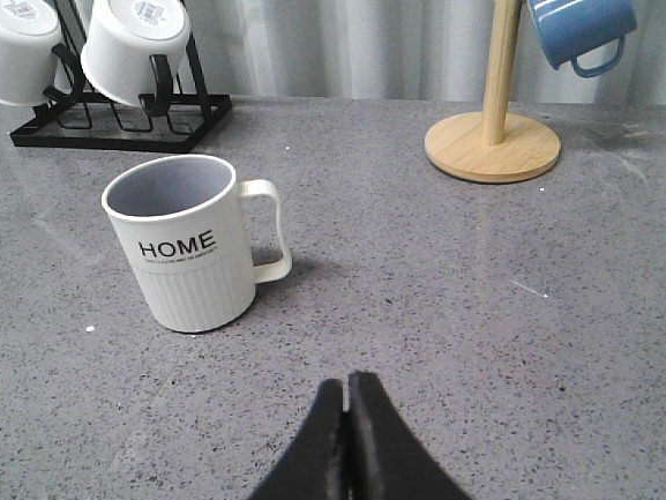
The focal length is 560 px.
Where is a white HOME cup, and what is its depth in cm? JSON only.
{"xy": [179, 247], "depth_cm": 33.6}
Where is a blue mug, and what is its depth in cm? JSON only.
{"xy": [571, 28], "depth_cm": 43.2}
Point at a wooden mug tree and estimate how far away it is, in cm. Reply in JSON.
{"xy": [493, 144], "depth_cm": 53.8}
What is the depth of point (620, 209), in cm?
46.2
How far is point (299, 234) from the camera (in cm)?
47.3
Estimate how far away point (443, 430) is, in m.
0.309
